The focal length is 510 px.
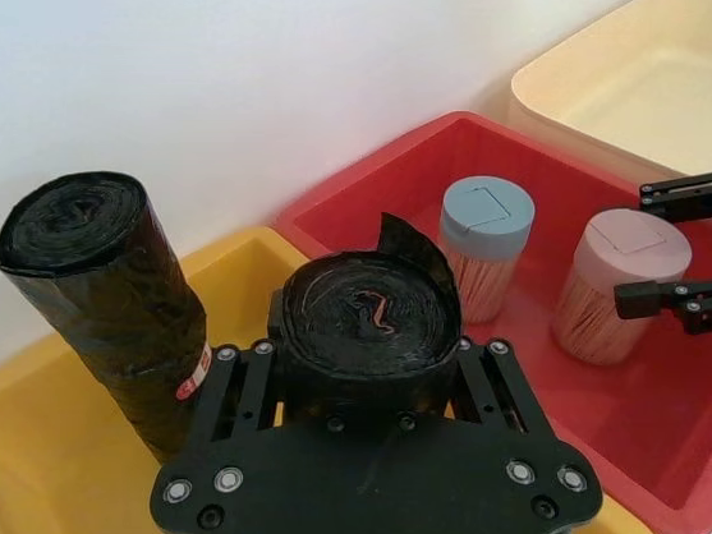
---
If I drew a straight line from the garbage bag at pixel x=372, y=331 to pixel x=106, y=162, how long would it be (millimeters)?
As the crow flies, the garbage bag at pixel x=372, y=331 to pixel x=106, y=162 is 143 mm.

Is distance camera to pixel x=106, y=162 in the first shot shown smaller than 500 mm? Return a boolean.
True

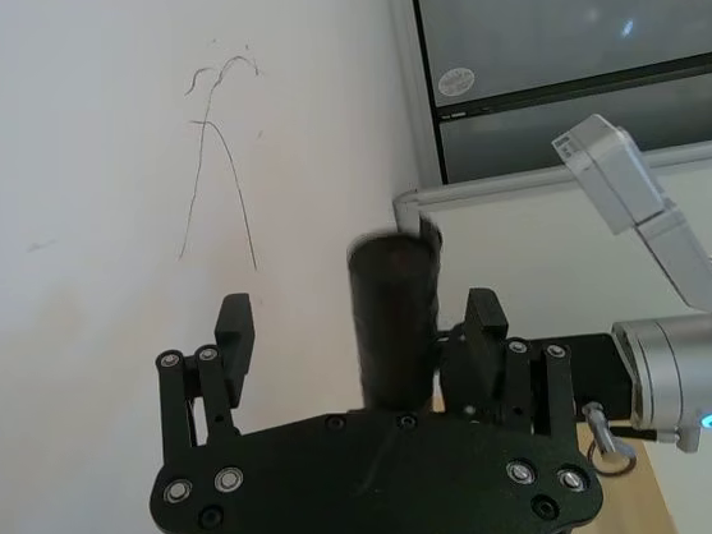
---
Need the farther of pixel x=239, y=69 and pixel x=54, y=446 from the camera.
Comparing pixel x=54, y=446 and pixel x=239, y=69, the more distant object is pixel x=239, y=69.

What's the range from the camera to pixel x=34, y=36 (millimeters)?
The camera depth at pixel x=34, y=36 is 177 mm.

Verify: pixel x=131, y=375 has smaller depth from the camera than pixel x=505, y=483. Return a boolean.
False

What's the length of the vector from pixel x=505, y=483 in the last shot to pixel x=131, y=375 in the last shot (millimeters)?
As the crow flies, pixel x=505, y=483 in the last shot to pixel x=131, y=375 in the last shot is 179 mm.

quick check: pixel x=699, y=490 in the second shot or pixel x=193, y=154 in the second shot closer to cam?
Of pixel x=699, y=490 in the second shot and pixel x=193, y=154 in the second shot, the shallower in depth is pixel x=193, y=154 in the second shot.

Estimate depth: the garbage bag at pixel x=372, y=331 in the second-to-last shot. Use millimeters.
The range from the camera to the garbage bag at pixel x=372, y=331 in the second-to-last shot is 141 mm.

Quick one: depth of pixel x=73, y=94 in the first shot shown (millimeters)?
The distance from the camera to pixel x=73, y=94 in the first shot shown is 185 mm.

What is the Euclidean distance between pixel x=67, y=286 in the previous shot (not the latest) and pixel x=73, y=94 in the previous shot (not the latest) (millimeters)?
Measured point to point, pixel x=67, y=286 in the previous shot (not the latest) and pixel x=73, y=94 in the previous shot (not the latest) are 87 mm apart.

